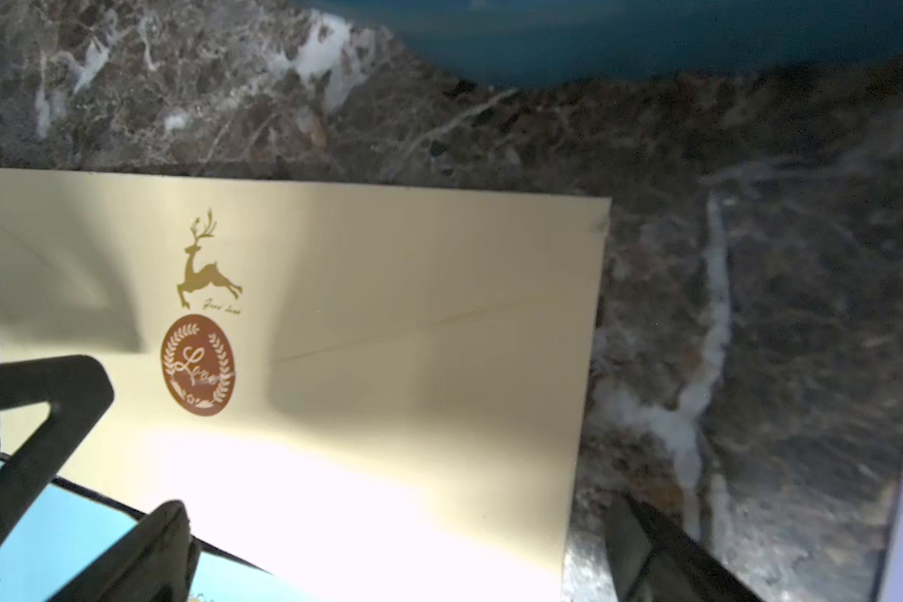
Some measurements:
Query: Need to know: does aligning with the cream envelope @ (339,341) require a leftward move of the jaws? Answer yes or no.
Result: Yes
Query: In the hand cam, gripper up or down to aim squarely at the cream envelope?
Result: up
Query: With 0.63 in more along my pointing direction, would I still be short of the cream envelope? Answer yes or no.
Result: Yes
